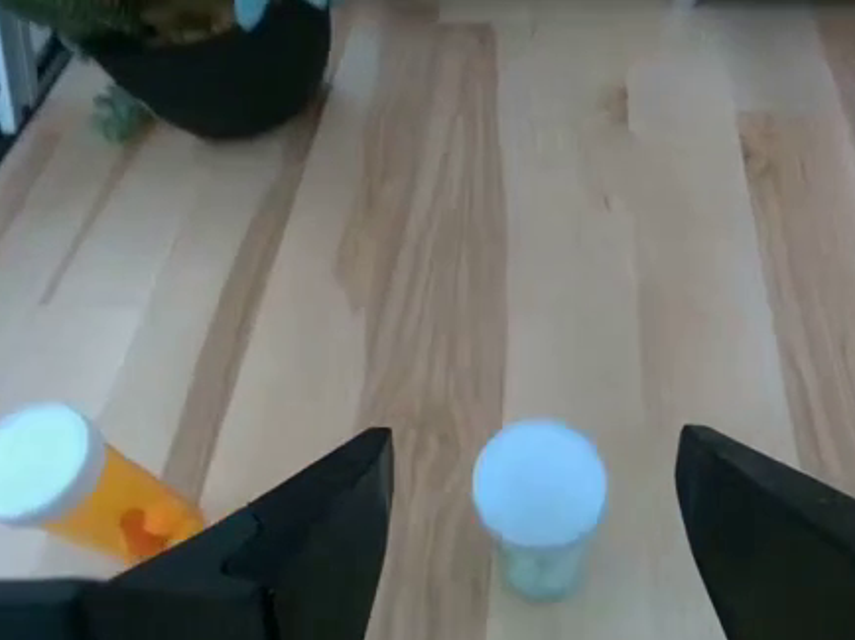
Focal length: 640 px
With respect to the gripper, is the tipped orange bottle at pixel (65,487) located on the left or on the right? Left.
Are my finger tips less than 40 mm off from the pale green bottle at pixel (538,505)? Yes.
